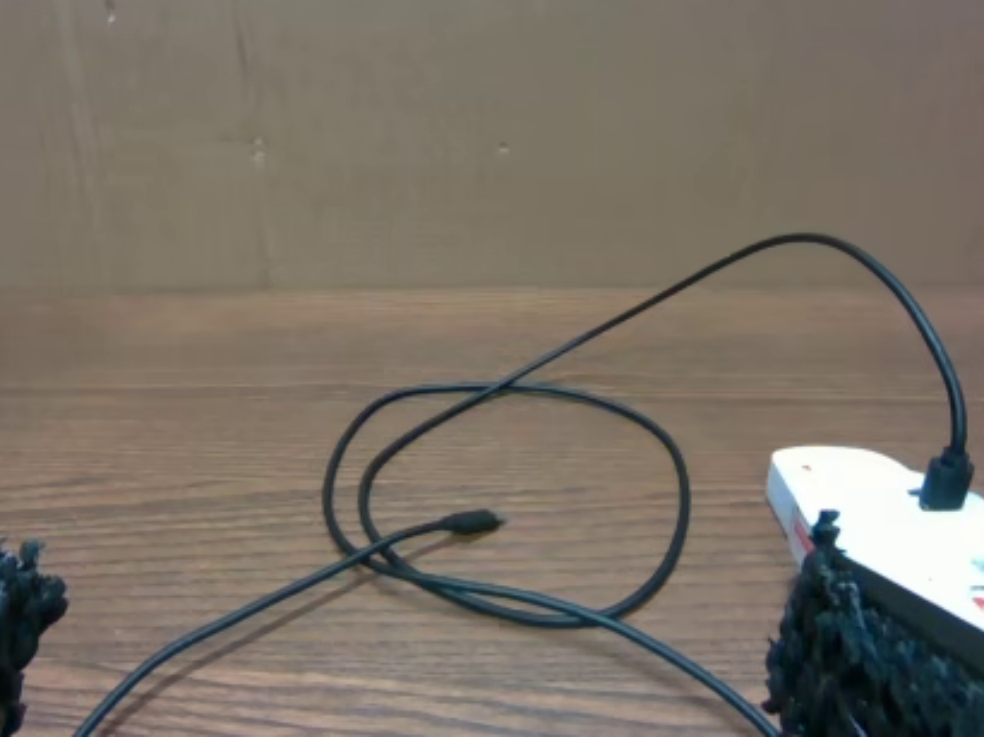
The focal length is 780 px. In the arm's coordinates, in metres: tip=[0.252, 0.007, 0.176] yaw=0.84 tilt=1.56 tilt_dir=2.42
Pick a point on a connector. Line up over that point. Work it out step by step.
Connector: at (946, 481)
Where the gripper would land: below the picture
Offset right in the picture: about 0.188 m
Offset up in the picture: about 0.159 m
Picture right, in the arm's axes = (cos(yaw), sin(yaw)) = (cos(0.84), sin(0.84)) = (0.667, 0.745)
Picture up, in the arm's axes = (-sin(yaw), cos(yaw)) = (-0.745, 0.667)
Move = offset right * picture right + offset up * picture up = 0.188 * (0.667, 0.745) + 0.159 * (-0.745, 0.667) = (0.007, 0.246) m
New position = tip + move = (0.252, 0.007) + (0.007, 0.246) = (0.259, 0.253) m
Distance to move = sqrt(0.007^2 + 0.246^2) = 0.246 m
Lined up before the move (within 0.02 m)? 0.246 >= 0.02, so no
